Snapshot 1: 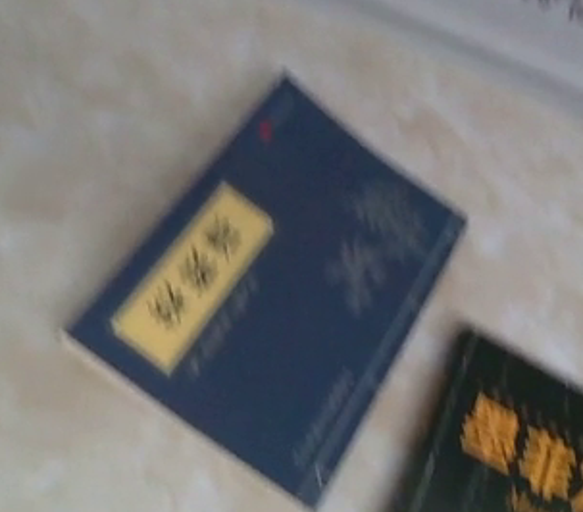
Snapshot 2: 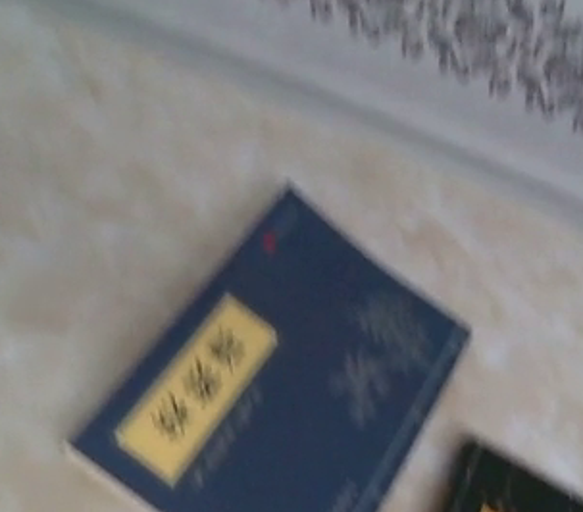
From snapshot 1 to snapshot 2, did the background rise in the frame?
No
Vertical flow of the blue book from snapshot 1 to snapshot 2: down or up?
Down
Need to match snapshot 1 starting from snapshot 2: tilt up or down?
Down
